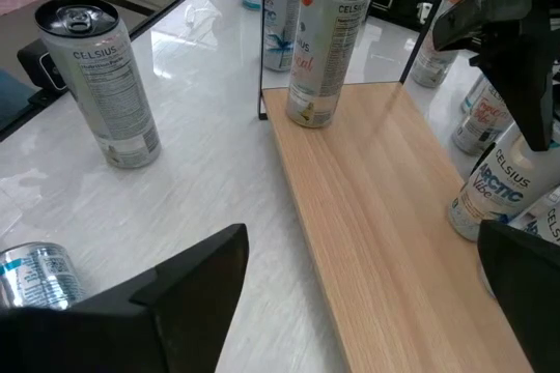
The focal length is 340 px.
| axial distance tip to the silver canned beverage @ (x=330, y=17) | 21 centimeters |
| the can @ (x=84, y=35) depth along approach from the gripper tips | 17 centimeters |
| wrist-cam TCP alignment to the silver canned beverage @ (x=330, y=17) | Left 1 centimeter and up 9 centimeters |
| the can @ (x=84, y=35) lateral position vs fingertips | Left 19 centimeters |
| fingers-to-can @ (x=84, y=35) vertical offset, gripper frame | Up 7 centimeters |
